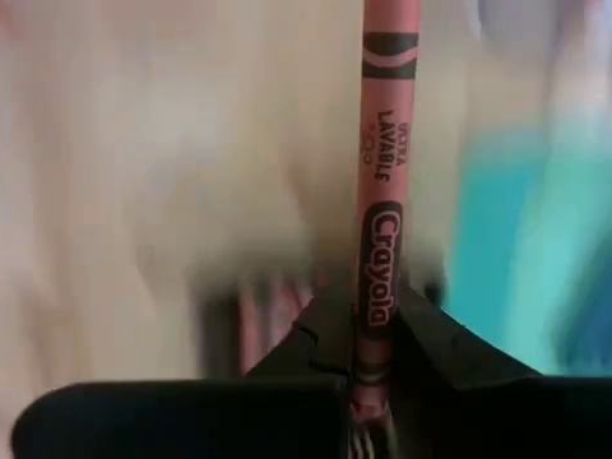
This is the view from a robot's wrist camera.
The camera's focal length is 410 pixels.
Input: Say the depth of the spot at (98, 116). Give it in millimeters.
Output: Depth: 207 mm.
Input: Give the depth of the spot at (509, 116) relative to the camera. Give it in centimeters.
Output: Looks like 23.2 cm.
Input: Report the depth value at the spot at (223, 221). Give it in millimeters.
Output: Looks like 226 mm.
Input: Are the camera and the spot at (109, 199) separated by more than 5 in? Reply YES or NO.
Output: YES
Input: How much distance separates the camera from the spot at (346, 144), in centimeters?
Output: Maybe 22.5 cm.
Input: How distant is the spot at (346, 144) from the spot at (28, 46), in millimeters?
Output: Roughly 156 mm in a straight line.
